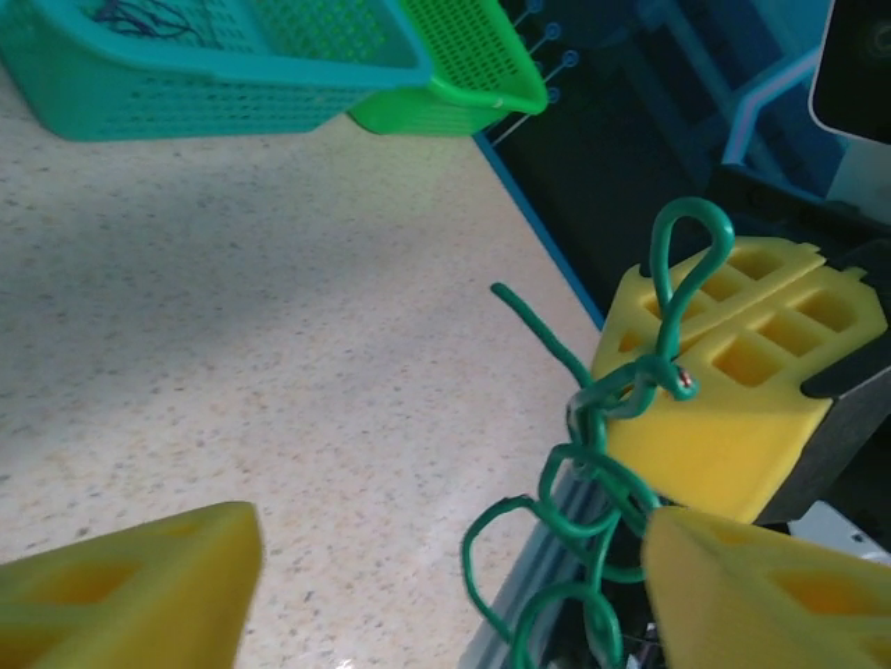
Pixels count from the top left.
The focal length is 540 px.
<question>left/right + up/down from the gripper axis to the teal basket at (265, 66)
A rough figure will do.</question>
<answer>95mm to the left, then 70mm up.</answer>
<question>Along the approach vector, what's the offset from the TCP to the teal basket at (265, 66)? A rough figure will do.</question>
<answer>~230mm.</answer>
